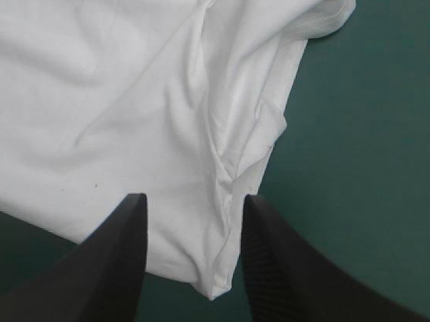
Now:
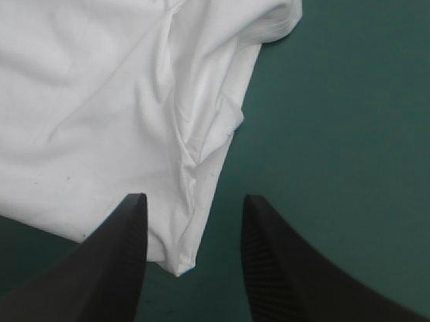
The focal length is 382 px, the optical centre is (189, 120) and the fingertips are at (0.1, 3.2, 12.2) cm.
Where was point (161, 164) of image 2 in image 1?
[193, 176]
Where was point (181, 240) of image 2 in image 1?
[216, 261]
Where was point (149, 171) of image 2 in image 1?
[180, 183]
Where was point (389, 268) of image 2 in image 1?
out of view
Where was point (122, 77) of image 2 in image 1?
[151, 79]
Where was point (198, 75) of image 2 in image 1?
[234, 79]
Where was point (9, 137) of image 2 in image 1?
[35, 140]
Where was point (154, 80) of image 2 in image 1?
[186, 82]
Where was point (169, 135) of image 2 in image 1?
[202, 145]
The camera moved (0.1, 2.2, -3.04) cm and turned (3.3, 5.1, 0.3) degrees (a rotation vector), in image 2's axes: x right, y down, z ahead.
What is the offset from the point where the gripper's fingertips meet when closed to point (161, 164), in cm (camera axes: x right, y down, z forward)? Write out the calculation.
Match in image 1: (193, 176)
Lens distortion: small
Without the rotation = (193, 176) rotated by (-3.3, -5.1, -0.3) degrees = (159, 199)
Shift in y = 199 - 164 = 35 px
Pixels from centre = 199 - 120 = 79 px
Depth = (focal length · move down - pixels from centre · move ahead) / shift = (382 · 2.2 - 79 · (-3.04)) / 35 = (840.4 - (-240.16)) / 35 = 1080.56 / 35 = 30.9 cm
Right of the camera = (x - centre x) · depth / focal length = (161 - 189) · 30.9 / 382 = -2.3 cm
Down from the camera = (y - centre y) · depth / focal length = (164 - 120) · 30.9 / 382 = 3.6 cm
Offset = (right, down, depth) - fingertips = (-2.3, 3.6, 30.9) - (0.1, 3.2, 12.2) = (-2.4, 0.4, 18.7) cm
Would closing now pinch that exact spot? no
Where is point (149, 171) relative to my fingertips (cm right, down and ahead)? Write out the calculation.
Match in image 1: (180, 183)
Lens distortion: small
Without the rotation = (180, 183) rotated by (-3.3, -5.1, -0.3) degrees = (146, 206)
Shift in y = 206 - 171 = 35 px
Pixels from centre = 206 - 120 = 86 px
Depth = (focal length · move down - pixels from centre · move ahead) / shift = (382 · 2.2 - 86 · (-3.04)) / 35 = (840.4 - (-261.44)) / 35 = 1101.84 / 35 = 31.5 cm
Right of the camera = (x - centre x) · depth / focal length = (149 - 189) · 31.5 / 382 = -3.3 cm
Down from the camera = (y - centre y) · depth / focal length = (171 - 120) · 31.5 / 382 = 4.2 cm
Offset = (right, down, depth) - fingertips = (-3.3, 4.2, 31.5) - (0.1, 3.2, 12.2) = (-3.4, 1.0, 19.3) cm
Would closing now pinch that exact spot? no
